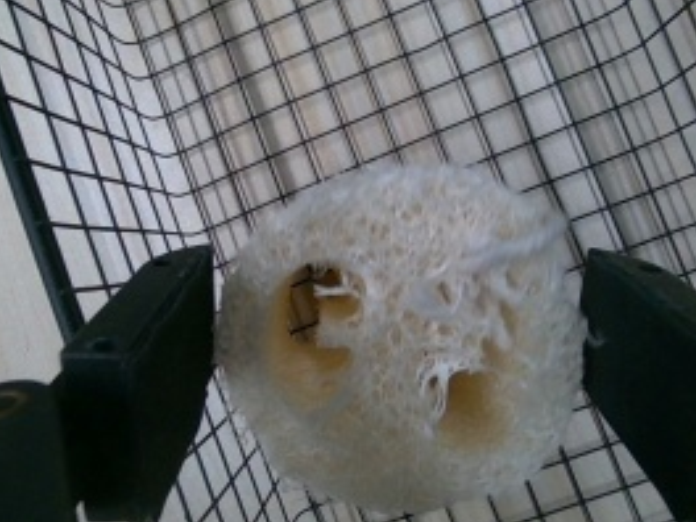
The loofah sponge @ <399, 328>: how wide in millimeters? Tell me briefly.
=> Just about 59 mm.
Camera-to-loofah sponge @ <399, 328> range in millimeters? Tell me briefly.
=> It's about 85 mm away.
